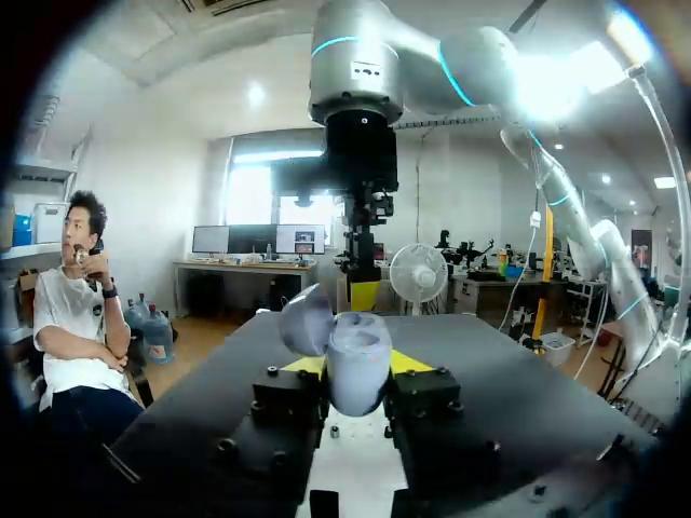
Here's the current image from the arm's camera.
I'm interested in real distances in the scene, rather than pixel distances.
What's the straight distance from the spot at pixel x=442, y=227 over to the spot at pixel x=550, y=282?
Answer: approx. 7.2 feet
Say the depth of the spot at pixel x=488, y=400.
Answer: approx. 0.8 feet
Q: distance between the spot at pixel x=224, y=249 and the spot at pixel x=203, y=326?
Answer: approx. 3.1 feet
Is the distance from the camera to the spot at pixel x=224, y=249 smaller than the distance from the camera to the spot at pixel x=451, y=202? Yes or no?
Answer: yes
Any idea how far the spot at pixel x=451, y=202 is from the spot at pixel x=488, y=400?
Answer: approx. 9.8 feet
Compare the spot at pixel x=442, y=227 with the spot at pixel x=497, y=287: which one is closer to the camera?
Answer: the spot at pixel x=497, y=287
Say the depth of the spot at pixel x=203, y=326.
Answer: approx. 6.8 feet
